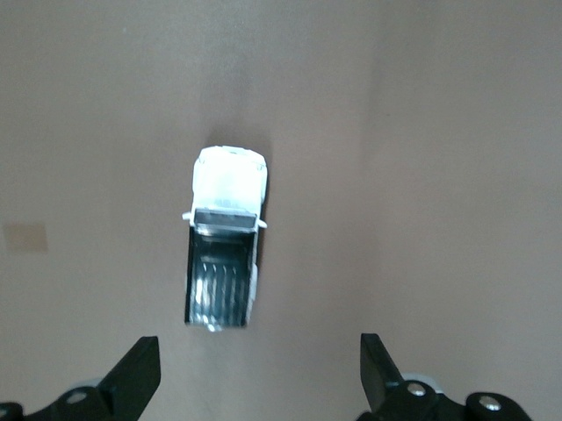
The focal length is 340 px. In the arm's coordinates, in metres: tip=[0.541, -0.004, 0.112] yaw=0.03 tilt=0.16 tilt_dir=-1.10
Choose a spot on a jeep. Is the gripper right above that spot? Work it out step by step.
Jeep: pixel (225, 249)
Spot straight below the gripper: (260, 258)
Error right in the image ≈ -0.023 m
Error up in the image ≈ 0.024 m
Image right, in the arm's axes = (cos(yaw), sin(yaw)) = (cos(0.03), sin(0.03)) = (1.000, 0.030)
Image up, in the arm's axes = (-sin(yaw), cos(yaw)) = (-0.030, 1.000)
Move = error right × image right + error up × image up = -0.023 × (1.000, 0.030) + 0.024 × (-0.030, 1.000) = (-0.024, 0.023) m
New position = tip + move = (0.541, -0.004) + (-0.024, 0.023) = (0.517, 0.019) m
Length of the move = √((-0.024)² + 0.023²) = 0.033 m
Lined up (within 0.02 m)? 0.033 ≥ 0.02, so no
